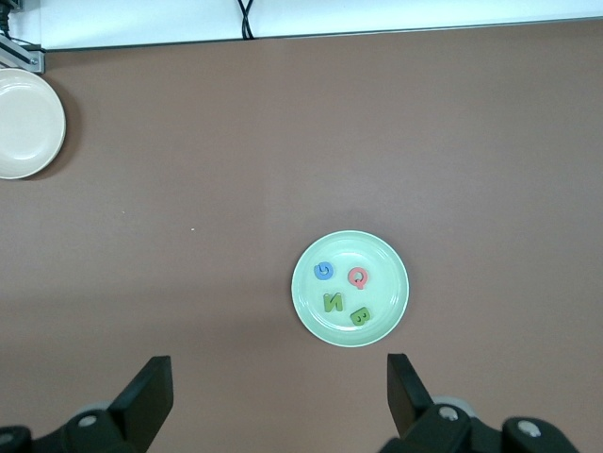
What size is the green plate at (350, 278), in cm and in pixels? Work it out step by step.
Actual span ≈ 19.8 cm
Edges: (350, 230), (350, 346)
Apparent span = 346 - 230 = 116 px
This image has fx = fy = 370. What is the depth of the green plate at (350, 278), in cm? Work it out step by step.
Distance from the camera = focal length * actual span / apparent span = 370 * 19.8 / 116 = 63.2 cm
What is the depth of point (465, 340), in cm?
62.9
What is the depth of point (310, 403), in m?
0.642
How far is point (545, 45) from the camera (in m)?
0.630
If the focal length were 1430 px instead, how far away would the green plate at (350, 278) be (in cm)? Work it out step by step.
Distance from the camera = focal length * actual span / apparent span = 1430 * 19.8 / 116 = 244.1 cm
